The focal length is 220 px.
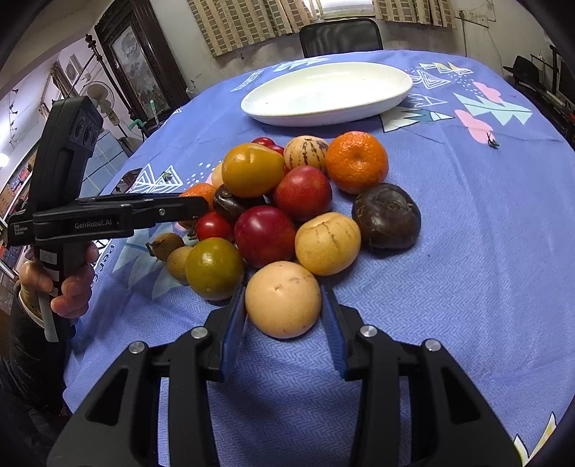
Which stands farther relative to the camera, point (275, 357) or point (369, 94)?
point (369, 94)

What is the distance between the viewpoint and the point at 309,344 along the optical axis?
10.8 centimetres

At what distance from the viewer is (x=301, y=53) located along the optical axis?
1044 millimetres

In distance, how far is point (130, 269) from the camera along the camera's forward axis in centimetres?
19.1

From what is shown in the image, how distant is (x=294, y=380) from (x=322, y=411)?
2.3 cm

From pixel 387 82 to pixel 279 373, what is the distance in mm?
388

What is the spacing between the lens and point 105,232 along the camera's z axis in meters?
0.097

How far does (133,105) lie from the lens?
1346 mm

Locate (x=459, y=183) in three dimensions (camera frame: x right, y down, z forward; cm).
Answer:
(14.2, -4.2, 13.5)

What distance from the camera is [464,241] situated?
110 millimetres

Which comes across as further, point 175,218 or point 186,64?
point 186,64

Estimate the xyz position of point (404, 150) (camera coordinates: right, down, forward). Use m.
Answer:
(0.113, -0.079, 0.176)

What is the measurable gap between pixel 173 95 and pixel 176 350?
1.772m

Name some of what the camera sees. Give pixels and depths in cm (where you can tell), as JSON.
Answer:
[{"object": "black office chair", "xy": [341, 36]}, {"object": "pale yellow round fruit", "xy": [282, 299], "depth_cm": 10.2}, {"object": "patterned blue tablecloth", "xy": [467, 251], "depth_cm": 10.6}]

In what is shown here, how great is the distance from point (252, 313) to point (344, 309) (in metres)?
0.046

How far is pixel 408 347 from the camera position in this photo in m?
0.068

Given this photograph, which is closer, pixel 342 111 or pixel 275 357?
pixel 275 357

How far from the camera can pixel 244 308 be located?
0.363 ft
